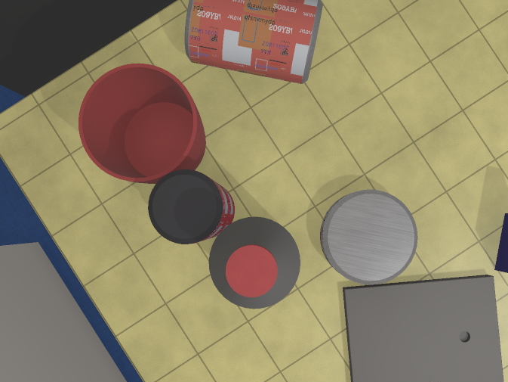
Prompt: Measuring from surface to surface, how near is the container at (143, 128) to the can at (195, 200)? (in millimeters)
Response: Approx. 5 mm

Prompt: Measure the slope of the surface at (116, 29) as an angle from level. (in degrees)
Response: Approx. 90°

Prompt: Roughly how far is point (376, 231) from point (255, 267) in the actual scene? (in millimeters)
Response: Approx. 193 mm

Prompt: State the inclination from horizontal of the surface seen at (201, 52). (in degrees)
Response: Approx. 63°

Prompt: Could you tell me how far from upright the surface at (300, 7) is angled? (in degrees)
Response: Approx. 64°

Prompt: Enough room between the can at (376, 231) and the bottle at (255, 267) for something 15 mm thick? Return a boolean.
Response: True

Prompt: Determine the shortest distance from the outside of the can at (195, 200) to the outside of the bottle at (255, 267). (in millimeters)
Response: Approx. 4 mm

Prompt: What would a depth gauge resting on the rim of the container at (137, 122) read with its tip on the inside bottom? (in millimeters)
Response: Approx. 96 mm

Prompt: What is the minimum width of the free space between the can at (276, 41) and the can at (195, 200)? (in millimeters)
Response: Approx. 101 mm

